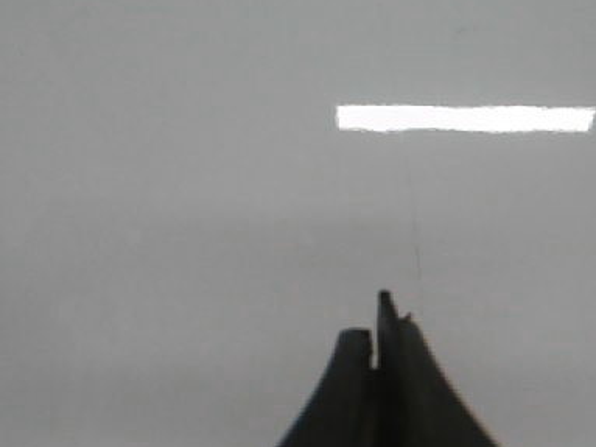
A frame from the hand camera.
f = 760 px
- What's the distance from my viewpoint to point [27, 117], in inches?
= 13.1
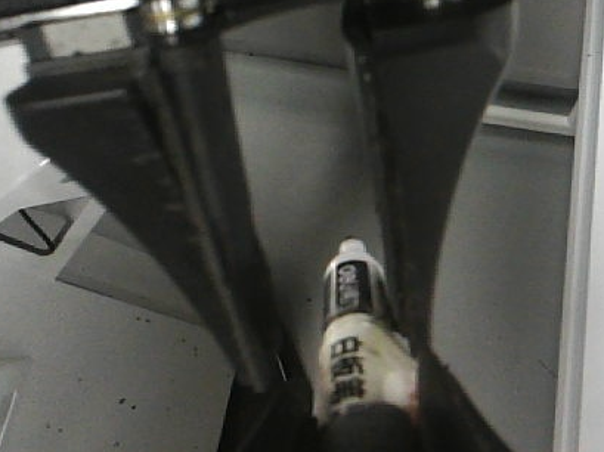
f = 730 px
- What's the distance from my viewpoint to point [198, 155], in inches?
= 4.8
